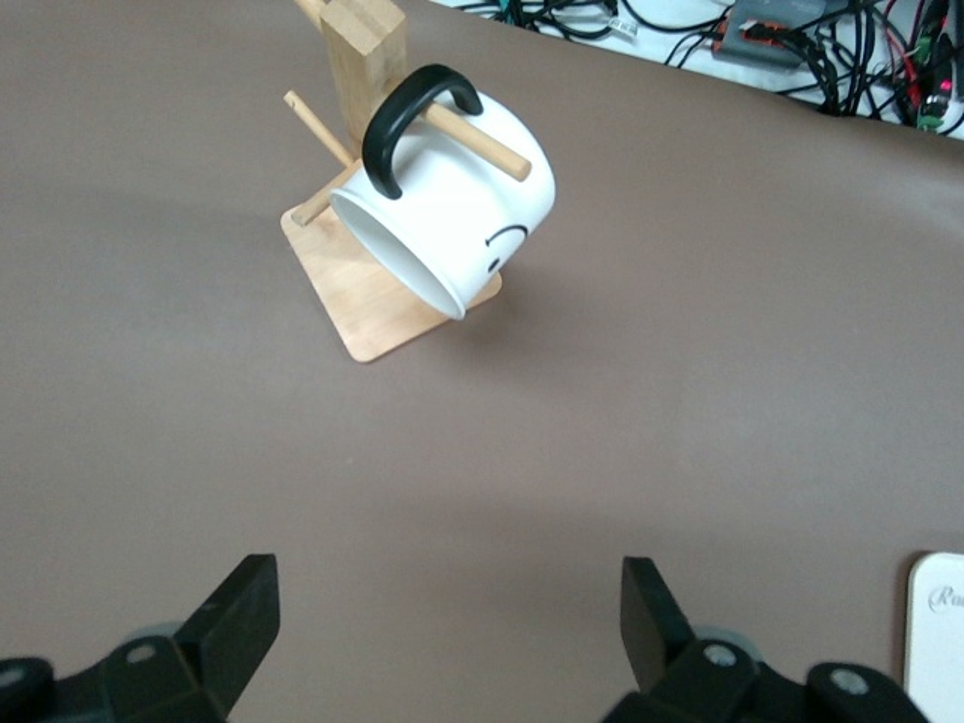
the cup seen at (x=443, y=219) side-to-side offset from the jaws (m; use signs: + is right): -0.01
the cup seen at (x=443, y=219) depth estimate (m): 0.28
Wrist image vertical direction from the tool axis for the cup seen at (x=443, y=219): up
